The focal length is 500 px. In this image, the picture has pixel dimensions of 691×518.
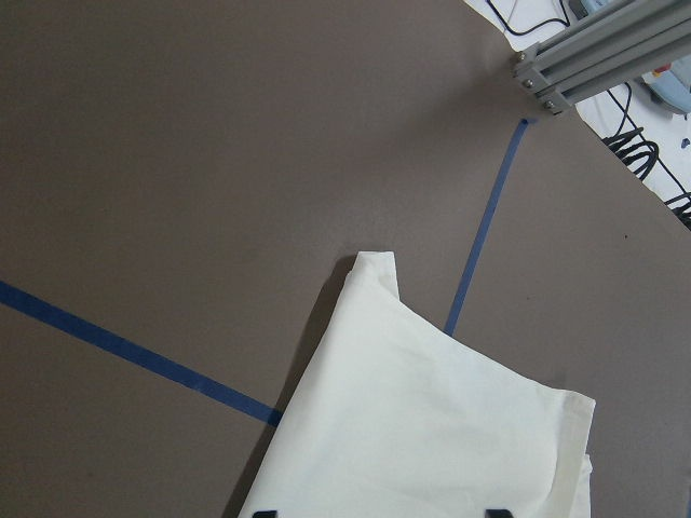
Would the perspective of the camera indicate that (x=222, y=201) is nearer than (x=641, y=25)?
Yes

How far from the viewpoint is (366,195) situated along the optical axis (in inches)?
15.12

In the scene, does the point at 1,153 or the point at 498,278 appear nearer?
the point at 1,153

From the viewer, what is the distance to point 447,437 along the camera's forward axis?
15.50 inches

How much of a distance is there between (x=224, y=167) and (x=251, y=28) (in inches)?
4.12

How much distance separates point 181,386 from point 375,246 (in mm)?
170

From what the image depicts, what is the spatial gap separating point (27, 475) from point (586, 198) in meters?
0.521

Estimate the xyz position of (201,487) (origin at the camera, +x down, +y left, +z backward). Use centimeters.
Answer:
(13.5, 8.7, -30.0)

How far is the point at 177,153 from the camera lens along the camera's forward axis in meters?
0.316

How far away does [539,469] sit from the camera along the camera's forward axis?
0.438 m

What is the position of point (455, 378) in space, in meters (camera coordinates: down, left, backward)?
(0.094, -0.088, -0.405)

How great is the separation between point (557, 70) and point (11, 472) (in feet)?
1.643

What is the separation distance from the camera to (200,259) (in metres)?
0.315

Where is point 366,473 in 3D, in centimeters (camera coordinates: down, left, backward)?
(14.9, -1.4, -35.5)

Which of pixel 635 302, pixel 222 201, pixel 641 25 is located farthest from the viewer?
pixel 635 302

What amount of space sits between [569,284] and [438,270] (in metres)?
0.164

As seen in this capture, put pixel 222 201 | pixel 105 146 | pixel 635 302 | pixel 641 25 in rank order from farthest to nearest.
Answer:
pixel 635 302
pixel 641 25
pixel 222 201
pixel 105 146

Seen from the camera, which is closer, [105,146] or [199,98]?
[105,146]

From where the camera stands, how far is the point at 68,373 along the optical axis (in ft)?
0.895

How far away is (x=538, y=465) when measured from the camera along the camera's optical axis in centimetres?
43.8

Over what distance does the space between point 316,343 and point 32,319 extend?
171mm

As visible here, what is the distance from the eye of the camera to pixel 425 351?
393 millimetres

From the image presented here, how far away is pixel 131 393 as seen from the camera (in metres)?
0.287
